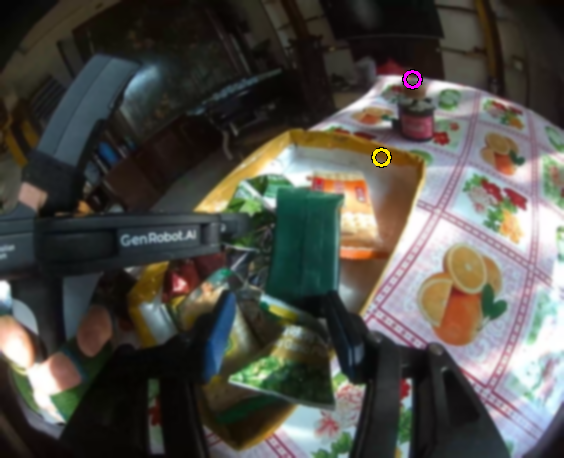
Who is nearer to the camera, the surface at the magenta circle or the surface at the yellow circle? The surface at the yellow circle
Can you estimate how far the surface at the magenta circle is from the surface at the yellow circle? ~14.4 in
